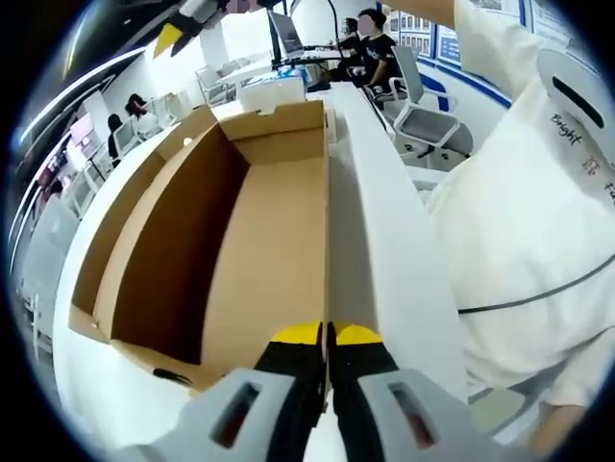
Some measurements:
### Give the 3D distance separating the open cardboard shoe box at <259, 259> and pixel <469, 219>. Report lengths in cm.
About 24.4 centimetres

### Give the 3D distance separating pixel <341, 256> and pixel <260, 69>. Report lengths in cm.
About 204.0 centimetres

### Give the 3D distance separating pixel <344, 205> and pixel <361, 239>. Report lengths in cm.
About 5.0 centimetres

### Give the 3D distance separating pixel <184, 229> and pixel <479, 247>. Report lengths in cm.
About 31.8 centimetres

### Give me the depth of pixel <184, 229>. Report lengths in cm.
About 18.0 centimetres

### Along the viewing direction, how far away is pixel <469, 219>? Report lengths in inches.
About 7.7 inches

